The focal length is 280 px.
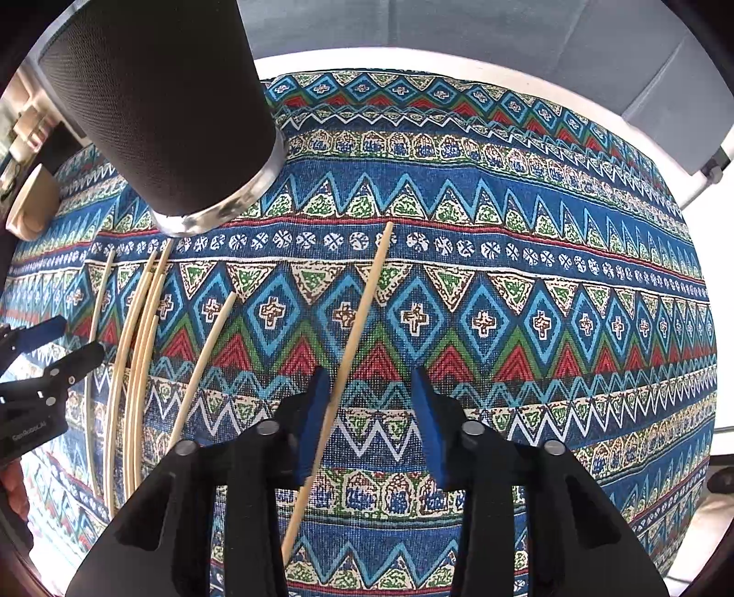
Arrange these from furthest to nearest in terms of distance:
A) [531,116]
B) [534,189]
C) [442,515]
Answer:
[531,116]
[534,189]
[442,515]

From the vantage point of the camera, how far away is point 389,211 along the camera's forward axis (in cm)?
15.3

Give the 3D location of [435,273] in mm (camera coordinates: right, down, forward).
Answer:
(36, -17, 142)

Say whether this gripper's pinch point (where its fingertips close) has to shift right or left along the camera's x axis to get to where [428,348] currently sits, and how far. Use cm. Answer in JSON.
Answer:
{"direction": "right", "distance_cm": 2.9}

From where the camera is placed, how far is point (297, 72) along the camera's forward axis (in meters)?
0.204

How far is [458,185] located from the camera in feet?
0.524

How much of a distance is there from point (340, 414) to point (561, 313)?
133mm

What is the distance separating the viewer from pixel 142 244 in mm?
153

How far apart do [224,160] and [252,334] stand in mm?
97

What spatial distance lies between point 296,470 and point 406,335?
83 millimetres

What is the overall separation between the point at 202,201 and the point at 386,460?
17.2 cm

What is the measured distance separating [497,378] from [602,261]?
123 mm

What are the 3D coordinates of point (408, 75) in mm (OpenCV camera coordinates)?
(41, -220, 201)

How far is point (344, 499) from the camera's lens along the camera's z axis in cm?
11.0

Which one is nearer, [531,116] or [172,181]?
[172,181]

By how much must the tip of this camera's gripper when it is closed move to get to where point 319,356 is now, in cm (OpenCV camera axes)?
(-2.3, -1.3, 0.1)

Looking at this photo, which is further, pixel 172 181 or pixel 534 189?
pixel 534 189

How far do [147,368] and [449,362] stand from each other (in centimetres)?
16.8

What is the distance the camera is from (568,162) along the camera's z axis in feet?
0.556

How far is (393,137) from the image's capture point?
0.172m

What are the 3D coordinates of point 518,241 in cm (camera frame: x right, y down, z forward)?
(9.1, -3.9, 14.8)

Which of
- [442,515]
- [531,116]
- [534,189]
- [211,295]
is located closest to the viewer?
[442,515]

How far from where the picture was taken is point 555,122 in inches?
7.19

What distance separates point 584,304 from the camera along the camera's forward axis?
0.136m

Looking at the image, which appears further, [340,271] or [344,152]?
[344,152]

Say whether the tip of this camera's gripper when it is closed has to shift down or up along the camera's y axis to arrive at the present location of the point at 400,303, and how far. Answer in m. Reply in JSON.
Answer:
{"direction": "up", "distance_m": 0.038}

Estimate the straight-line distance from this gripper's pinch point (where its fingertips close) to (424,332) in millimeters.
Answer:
36
